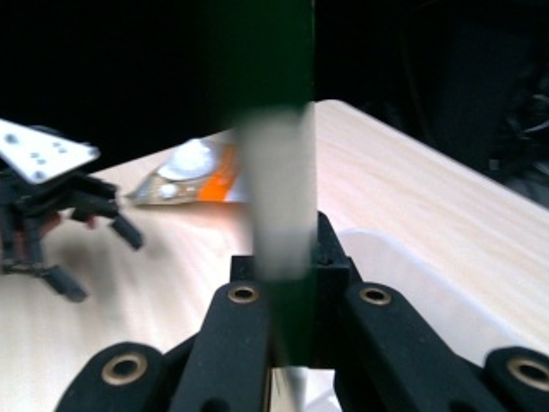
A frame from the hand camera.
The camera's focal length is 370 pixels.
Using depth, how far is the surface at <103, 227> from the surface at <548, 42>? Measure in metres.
Roughly 1.53 m
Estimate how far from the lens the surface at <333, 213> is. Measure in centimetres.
Roughly 46 cm
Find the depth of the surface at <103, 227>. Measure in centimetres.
Roughly 45 cm
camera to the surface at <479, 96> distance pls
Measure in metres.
Roughly 1.26 m
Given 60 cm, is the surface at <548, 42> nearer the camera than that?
No
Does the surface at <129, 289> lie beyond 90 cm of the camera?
No
